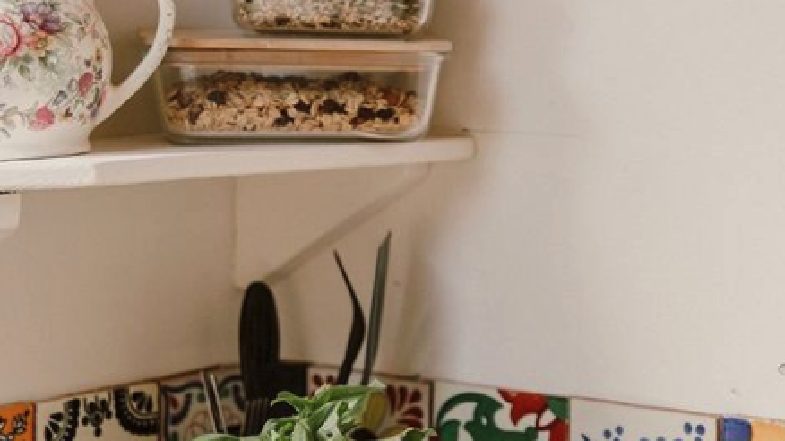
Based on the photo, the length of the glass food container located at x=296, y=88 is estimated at 19 cm.
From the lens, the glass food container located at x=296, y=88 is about 193 cm away.
